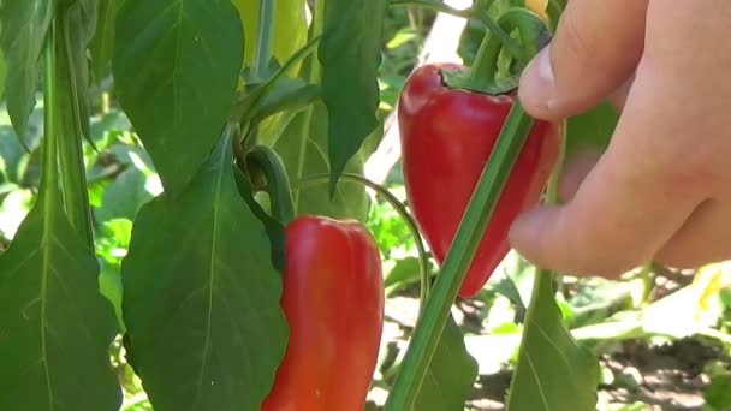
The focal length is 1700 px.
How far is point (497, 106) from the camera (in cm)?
62.6
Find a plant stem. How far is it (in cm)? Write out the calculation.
Position in the image: (70, 133)
Edge pixels: (60, 13), (89, 246)
Size in pixels = sqrt((89 - 60)**2 + (246 - 13)**2) = 235 px
Physical size ~ 8.0 cm
Depth = focal length * physical size / size in pixels = 1700 * 8.0 / 235 = 57.9 cm
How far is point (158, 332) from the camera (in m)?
0.559
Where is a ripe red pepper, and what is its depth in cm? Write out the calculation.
Position in the image: (461, 162)
Edge pixels: (437, 66), (494, 268)
Size in pixels = sqrt((494 - 437)**2 + (268 - 66)**2) = 210 px
Physical size ~ 7.8 cm
Depth = focal length * physical size / size in pixels = 1700 * 7.8 / 210 = 63.1 cm
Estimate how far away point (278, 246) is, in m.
0.590
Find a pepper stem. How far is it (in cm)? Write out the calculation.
Position in the image: (403, 215)
Edge pixels: (343, 173), (431, 287)
Size in pixels = sqrt((431 - 343)**2 + (287 - 173)**2) = 144 px
Physical size ~ 5.7 cm
Depth = focal length * physical size / size in pixels = 1700 * 5.7 / 144 = 67.3 cm
